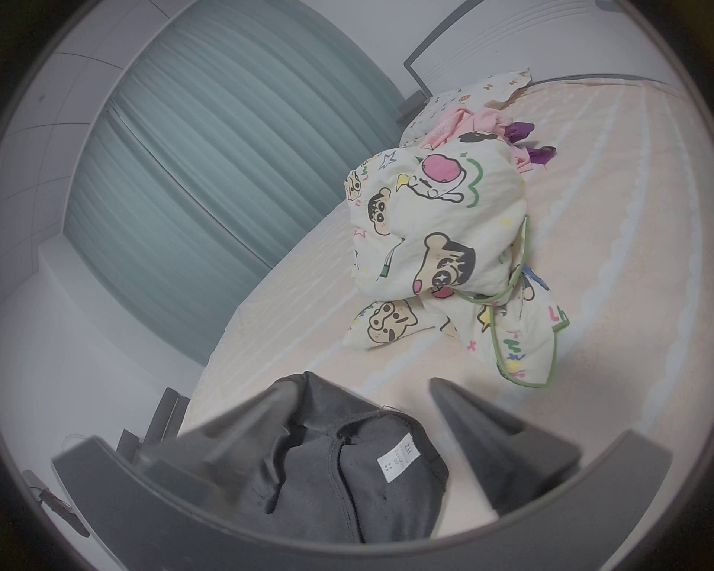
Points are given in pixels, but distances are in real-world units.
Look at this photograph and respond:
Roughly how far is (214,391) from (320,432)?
1.837 feet

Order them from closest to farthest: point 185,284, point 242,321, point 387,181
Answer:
point 387,181
point 242,321
point 185,284

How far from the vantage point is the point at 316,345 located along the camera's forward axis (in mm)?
272

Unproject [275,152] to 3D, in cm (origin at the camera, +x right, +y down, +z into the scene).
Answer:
(-57.7, -95.6, 114.6)

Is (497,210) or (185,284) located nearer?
(497,210)

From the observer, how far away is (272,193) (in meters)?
1.278

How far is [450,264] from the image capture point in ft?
0.356

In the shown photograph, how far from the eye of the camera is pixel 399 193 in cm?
14.7

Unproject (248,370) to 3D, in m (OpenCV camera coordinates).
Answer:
(-0.244, 0.192, 0.383)

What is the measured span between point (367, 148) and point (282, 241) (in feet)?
3.223

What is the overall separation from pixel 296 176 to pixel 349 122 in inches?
22.35

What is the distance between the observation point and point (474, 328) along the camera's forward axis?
121mm

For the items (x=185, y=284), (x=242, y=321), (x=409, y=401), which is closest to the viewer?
(x=409, y=401)

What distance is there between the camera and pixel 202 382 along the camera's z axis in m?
0.679

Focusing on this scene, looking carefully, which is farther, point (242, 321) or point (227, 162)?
point (227, 162)

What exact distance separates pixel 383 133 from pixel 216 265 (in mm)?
1741

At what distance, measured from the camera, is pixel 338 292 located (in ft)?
1.095

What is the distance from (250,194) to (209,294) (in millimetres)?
985

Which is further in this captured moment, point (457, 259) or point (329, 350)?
point (329, 350)

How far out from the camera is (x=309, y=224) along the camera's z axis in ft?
4.754

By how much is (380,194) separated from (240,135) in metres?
1.541

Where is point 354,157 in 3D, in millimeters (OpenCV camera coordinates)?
(-9, -973, 1287)

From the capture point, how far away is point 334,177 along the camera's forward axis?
1325mm
